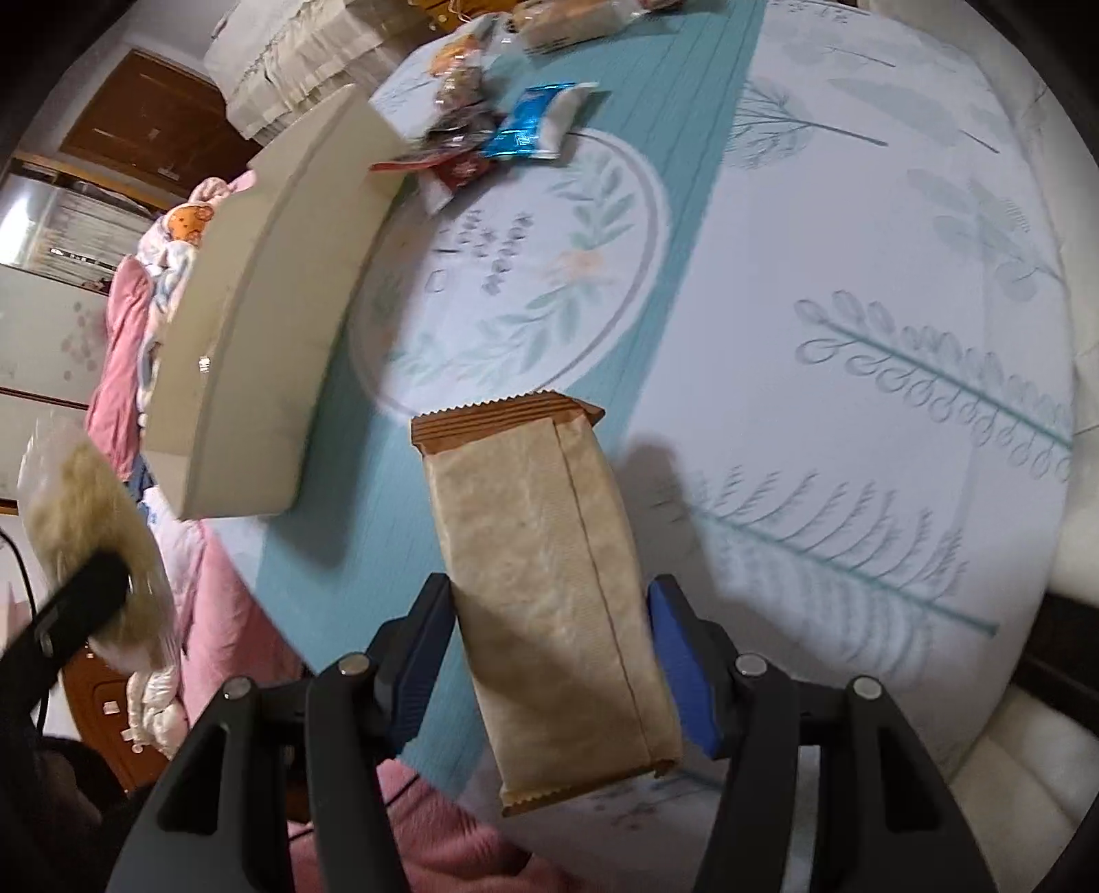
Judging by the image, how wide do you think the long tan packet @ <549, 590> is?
2.1 inches or so.
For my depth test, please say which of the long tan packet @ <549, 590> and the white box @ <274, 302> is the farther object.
The white box is the more distant one.
